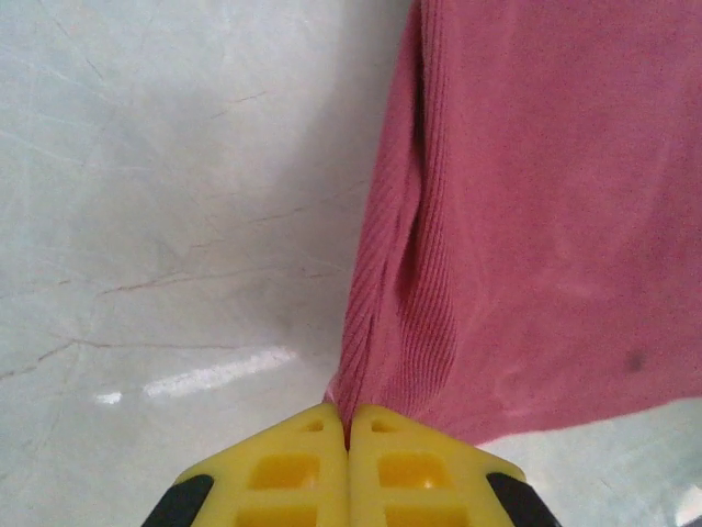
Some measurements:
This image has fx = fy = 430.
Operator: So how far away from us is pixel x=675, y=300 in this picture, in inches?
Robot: Approx. 8.1 in
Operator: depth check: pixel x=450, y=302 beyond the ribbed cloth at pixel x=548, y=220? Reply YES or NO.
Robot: NO
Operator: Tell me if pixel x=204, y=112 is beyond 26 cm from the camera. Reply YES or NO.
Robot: NO
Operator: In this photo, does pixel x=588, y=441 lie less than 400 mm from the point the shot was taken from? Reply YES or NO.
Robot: YES
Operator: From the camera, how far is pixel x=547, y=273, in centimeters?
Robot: Approx. 17.5 cm
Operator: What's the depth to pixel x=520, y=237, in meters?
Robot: Approx. 0.165 m
